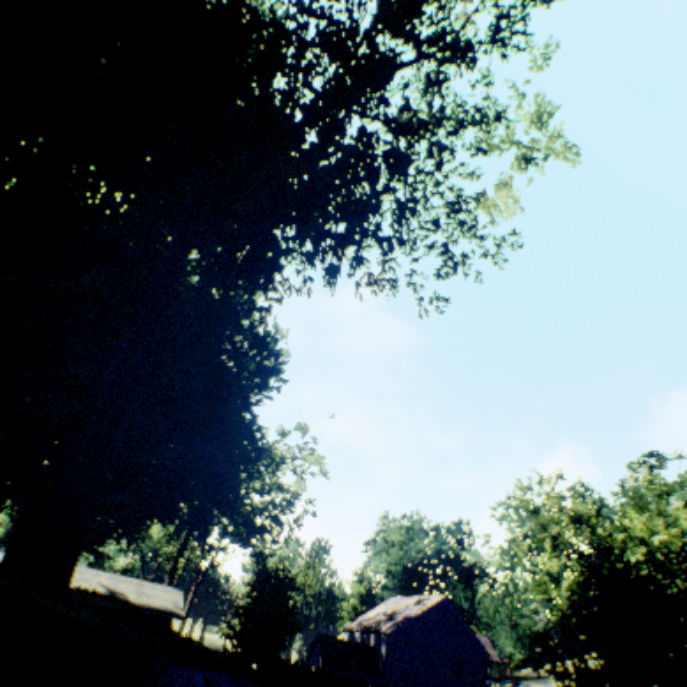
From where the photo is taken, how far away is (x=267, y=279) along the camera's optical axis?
24.7 metres

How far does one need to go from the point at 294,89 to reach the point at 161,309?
5.31m

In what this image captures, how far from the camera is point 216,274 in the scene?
2470 centimetres

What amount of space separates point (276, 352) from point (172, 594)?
23.2 m

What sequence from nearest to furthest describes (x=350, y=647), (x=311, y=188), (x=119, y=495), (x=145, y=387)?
(x=311, y=188) < (x=145, y=387) < (x=119, y=495) < (x=350, y=647)

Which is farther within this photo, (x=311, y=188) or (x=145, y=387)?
(x=145, y=387)

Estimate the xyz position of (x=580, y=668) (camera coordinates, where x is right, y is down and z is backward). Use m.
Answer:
(3.28, 4.50, -7.44)

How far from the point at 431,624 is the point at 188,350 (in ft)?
119

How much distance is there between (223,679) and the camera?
724 centimetres

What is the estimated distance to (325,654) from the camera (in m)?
45.3

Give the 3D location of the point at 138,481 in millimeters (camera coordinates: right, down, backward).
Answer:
(-14377, 9602, -38075)

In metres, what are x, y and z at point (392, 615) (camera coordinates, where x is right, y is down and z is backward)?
(4.74, 26.22, -51.86)

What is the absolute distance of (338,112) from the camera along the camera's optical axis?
2028 centimetres

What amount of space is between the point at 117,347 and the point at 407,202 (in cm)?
1997

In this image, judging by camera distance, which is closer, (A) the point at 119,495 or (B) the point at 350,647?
(A) the point at 119,495

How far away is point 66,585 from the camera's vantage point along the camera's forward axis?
893 centimetres

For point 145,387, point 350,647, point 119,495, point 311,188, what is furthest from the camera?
point 350,647

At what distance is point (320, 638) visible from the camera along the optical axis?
47050 mm

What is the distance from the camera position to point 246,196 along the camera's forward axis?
19.9m

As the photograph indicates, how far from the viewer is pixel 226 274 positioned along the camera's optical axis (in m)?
25.2

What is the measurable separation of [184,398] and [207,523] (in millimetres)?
10140

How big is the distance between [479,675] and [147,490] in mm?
34365

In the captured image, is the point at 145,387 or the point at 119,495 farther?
the point at 119,495
